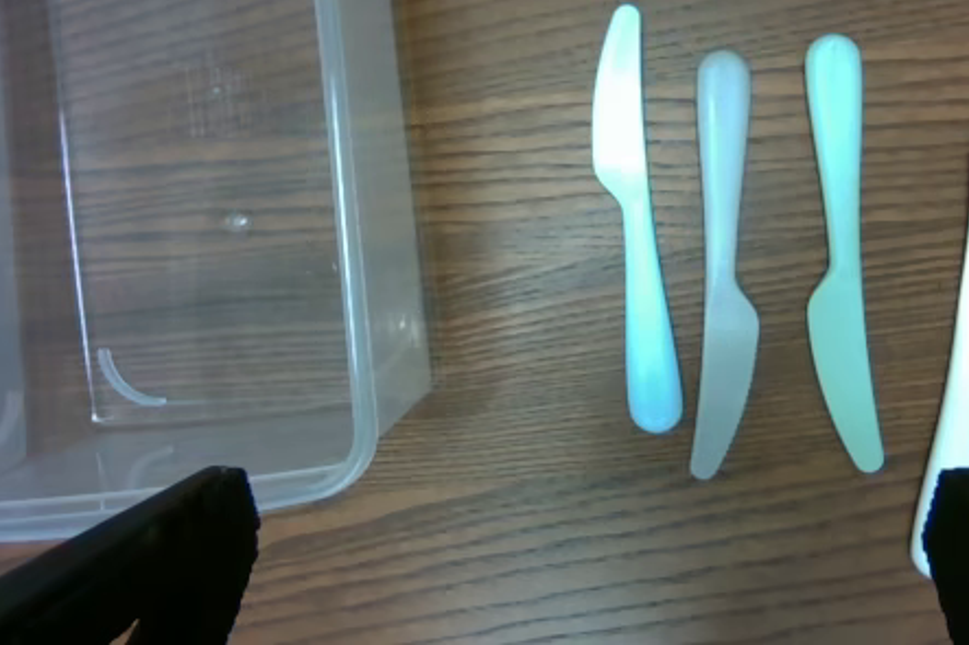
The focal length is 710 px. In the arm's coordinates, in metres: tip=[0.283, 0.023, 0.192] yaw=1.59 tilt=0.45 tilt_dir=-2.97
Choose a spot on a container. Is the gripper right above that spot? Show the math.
Container: pixel (141, 47)
Spot straight below the gripper: (618, 337)
Error right in the image ≈ -0.220 m
Error up in the image ≈ 0.128 m
Image right, in the arm's axes = (cos(yaw), sin(yaw)) = (cos(1.59), sin(1.59)) = (-0.019, 1.000)
Image up, in the arm's axes = (-sin(yaw), cos(yaw)) = (-1.000, -0.019)
Move = error right × image right + error up × image up = -0.220 × (-0.019, 1.000) + 0.128 × (-1.000, -0.019) = (-0.124, -0.222) m
New position = tip + move = (0.283, 0.023) + (-0.124, -0.222) = (0.159, -0.199) m
Length of the move = √((-0.124)² + (-0.222)²) = 0.254 m
Lined up (within 0.02 m)? 0.254 ≥ 0.02, so no
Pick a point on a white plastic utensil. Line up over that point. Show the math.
White plastic utensil: pixel (725, 79)
Spot straight below the gripper: (618, 337)
Error right in the image ≈ 0.043 m
Error up in the image ≈ 0.107 m
Image right, in the arm's axes = (cos(yaw), sin(yaw)) = (cos(1.59), sin(1.59)) = (-0.019, 1.000)
Image up, in the arm's axes = (-sin(yaw), cos(yaw)) = (-1.000, -0.019)
Move = error right × image right + error up × image up = 0.043 × (-0.019, 1.000) + 0.107 × (-1.000, -0.019) = (-0.108, 0.041) m
New position = tip + move = (0.283, 0.023) + (-0.108, 0.041) = (0.175, 0.064) m
Length of the move = √((-0.108)² + 0.041²) = 0.116 m
Lined up already (within 0.02 m)? 0.116 ≥ 0.02, so no
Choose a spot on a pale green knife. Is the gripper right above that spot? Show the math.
Pale green knife: pixel (832, 62)
Spot straight below the gripper: (618, 337)
Error right in the image ≈ 0.086 m
Error up in the image ≈ 0.113 m
Image right, in the arm's axes = (cos(yaw), sin(yaw)) = (cos(1.59), sin(1.59)) = (-0.019, 1.000)
Image up, in the arm's axes = (-sin(yaw), cos(yaw)) = (-1.000, -0.019)
Move = error right × image right + error up × image up = 0.086 × (-0.019, 1.000) + 0.113 × (-1.000, -0.019) = (-0.115, 0.084) m
New position = tip + move = (0.283, 0.023) + (-0.115, 0.084) = (0.168, 0.107) m
Length of the move = √((-0.115)² + 0.084²) = 0.142 m
Lined up (within 0.02 m)? 0.142 ≥ 0.02, so no
